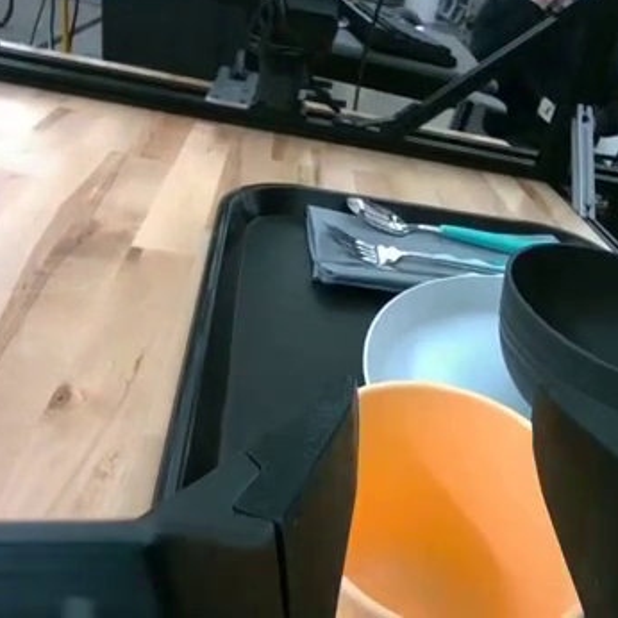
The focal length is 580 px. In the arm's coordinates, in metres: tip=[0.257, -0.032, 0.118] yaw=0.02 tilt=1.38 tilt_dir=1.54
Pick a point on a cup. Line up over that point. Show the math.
Cup: pixel (442, 509)
Where the gripper would land: below the picture
Error right in the picture ~ 0.032 m
Error up in the picture ~ 0.061 m
Picture right, in the arm's axes = (cos(yaw), sin(yaw)) = (cos(0.02), sin(0.02)) = (1.000, 0.020)
Picture up, in the arm's axes = (-sin(yaw), cos(yaw)) = (-0.020, 1.000)
Move = error right * picture right + error up * picture up = 0.032 * (1.000, 0.020) + 0.061 * (-0.020, 1.000) = (0.031, 0.062) m
Target = tip + move = (0.257, -0.032) + (0.031, 0.062) = (0.288, 0.030) m
Distance to move = sqrt(0.031**2 + 0.062**2) = 0.069 m
Already lined up (within 0.02 m)? 0.069 >= 0.02, so no
